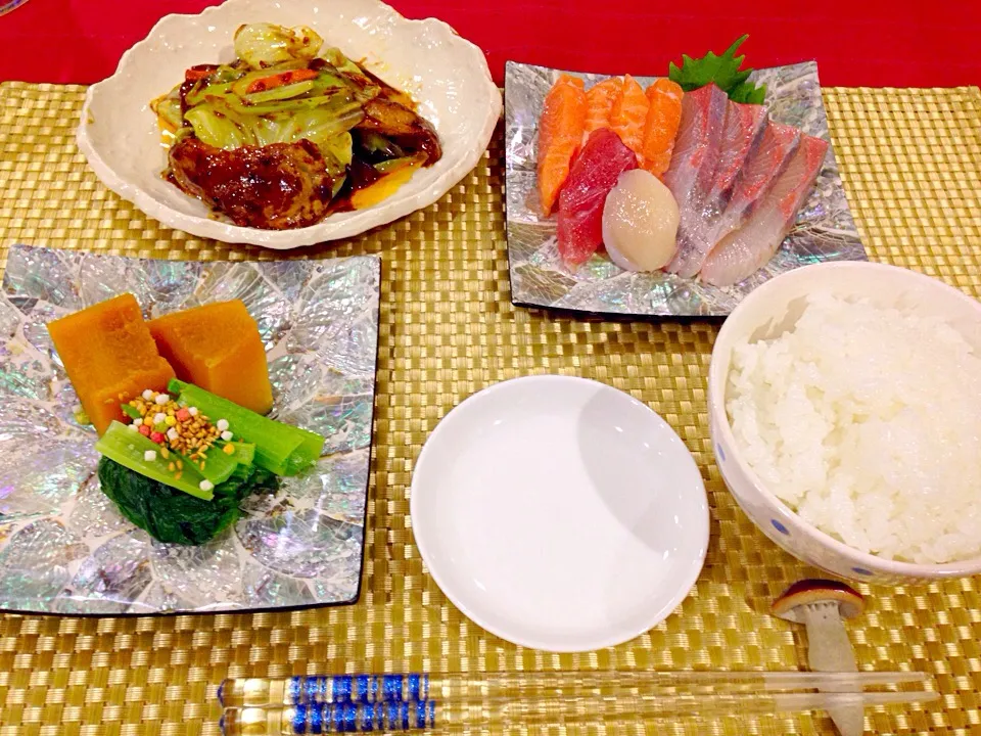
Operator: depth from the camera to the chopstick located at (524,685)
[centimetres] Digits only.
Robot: 26.8
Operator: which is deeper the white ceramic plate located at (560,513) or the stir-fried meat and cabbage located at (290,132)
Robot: stir-fried meat and cabbage
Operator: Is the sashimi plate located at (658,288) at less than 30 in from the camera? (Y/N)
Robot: Y
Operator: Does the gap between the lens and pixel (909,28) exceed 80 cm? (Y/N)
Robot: N
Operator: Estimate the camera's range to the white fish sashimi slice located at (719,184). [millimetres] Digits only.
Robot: 373
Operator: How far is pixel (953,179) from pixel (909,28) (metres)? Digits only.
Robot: 0.126
